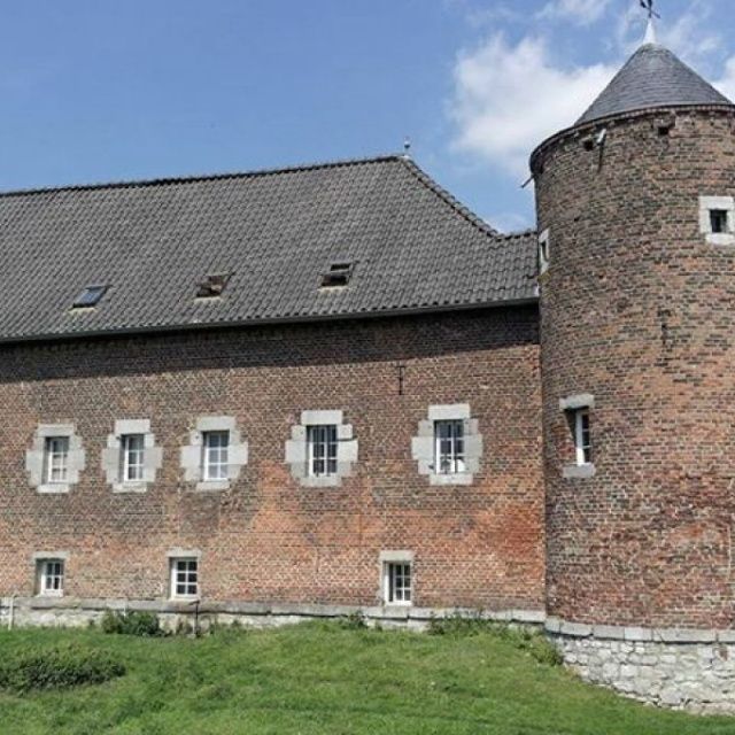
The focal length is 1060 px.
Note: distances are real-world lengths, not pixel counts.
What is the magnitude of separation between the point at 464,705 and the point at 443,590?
4.51 metres

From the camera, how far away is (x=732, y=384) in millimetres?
16453

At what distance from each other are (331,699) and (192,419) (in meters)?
7.77

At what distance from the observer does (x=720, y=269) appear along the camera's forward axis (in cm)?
1683

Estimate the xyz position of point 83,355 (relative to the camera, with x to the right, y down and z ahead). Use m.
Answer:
(-5.90, -0.25, 22.09)

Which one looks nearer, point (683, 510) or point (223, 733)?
point (223, 733)

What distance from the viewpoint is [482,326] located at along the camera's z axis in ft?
64.1

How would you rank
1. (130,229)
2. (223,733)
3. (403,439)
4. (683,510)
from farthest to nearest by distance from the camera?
(130,229), (403,439), (683,510), (223,733)

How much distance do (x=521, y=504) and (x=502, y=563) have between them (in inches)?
42.6

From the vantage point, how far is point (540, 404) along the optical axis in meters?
18.9

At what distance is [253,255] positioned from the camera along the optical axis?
891 inches

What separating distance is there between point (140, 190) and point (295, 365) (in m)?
8.19

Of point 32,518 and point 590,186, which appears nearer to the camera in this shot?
point 590,186

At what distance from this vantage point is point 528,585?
18.5m

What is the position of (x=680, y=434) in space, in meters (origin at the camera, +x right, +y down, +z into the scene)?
(4.80, 1.03, 16.34)

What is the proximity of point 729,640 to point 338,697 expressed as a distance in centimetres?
581

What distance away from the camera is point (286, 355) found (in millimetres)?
20750

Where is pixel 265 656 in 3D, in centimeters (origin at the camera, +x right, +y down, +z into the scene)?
(-164, 466, 1719)

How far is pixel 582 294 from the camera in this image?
17562 millimetres

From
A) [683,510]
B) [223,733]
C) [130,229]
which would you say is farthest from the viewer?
[130,229]

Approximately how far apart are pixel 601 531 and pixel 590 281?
4.04 meters

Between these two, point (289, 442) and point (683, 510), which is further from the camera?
point (289, 442)

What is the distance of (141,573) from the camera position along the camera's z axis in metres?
20.8
